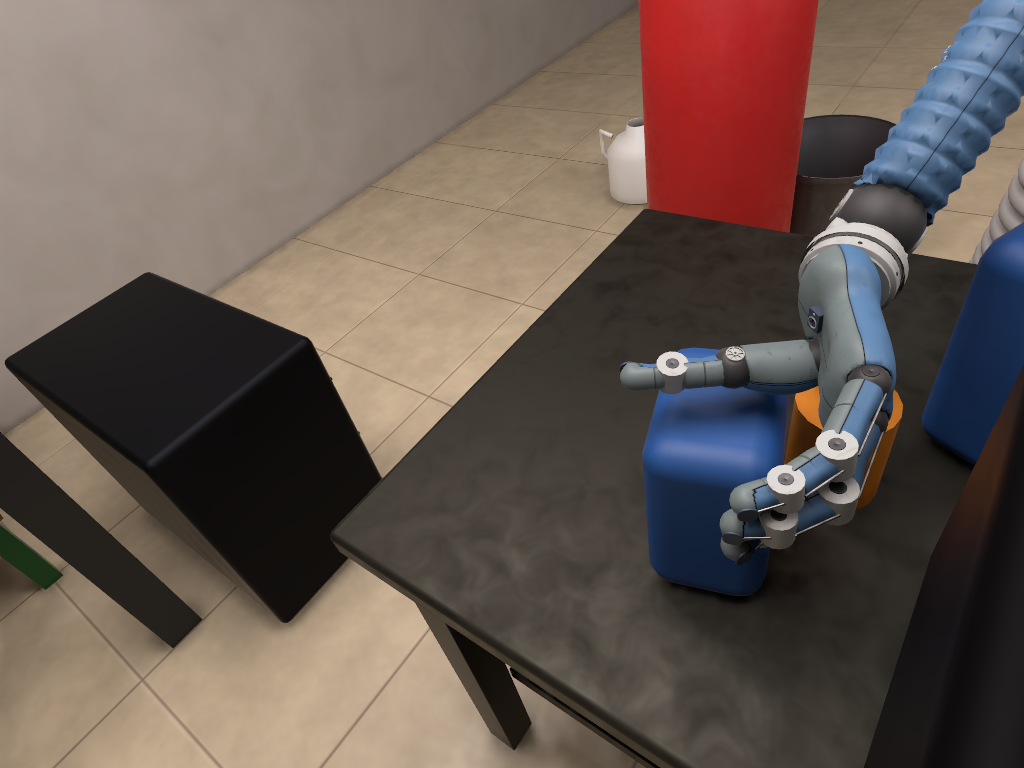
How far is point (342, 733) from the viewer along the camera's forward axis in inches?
60.45

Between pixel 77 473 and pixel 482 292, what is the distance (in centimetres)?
171.4

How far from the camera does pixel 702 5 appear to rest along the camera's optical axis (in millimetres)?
1617

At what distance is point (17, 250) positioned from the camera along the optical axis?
8.231ft

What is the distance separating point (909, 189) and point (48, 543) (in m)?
1.724

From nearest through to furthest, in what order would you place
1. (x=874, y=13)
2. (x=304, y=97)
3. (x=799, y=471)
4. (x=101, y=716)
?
(x=799, y=471) → (x=101, y=716) → (x=304, y=97) → (x=874, y=13)

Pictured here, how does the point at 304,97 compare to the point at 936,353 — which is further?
the point at 304,97

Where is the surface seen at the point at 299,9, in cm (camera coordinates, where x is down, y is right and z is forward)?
(-183.0, -103.8, 312.4)

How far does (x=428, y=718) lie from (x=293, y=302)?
2.063m

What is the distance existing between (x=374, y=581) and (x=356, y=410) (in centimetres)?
73.9

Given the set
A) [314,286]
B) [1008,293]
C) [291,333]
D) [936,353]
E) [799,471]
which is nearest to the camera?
[799,471]

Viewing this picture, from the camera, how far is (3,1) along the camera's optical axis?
225.9cm

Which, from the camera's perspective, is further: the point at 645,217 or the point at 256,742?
the point at 256,742

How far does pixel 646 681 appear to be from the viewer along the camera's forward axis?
0.681 metres

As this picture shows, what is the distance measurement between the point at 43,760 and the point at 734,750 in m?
1.827

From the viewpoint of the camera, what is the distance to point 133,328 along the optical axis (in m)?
1.709

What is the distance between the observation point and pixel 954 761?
29.6cm

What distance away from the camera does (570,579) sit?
78.3 centimetres

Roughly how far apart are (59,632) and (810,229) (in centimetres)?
268.9

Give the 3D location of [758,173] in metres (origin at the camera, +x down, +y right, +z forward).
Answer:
(-0.626, 0.733, 1.901)

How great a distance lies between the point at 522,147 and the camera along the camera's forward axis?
12.446ft

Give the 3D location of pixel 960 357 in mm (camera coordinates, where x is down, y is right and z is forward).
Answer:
(-30, 506, 721)

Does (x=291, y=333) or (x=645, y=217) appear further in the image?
(x=291, y=333)
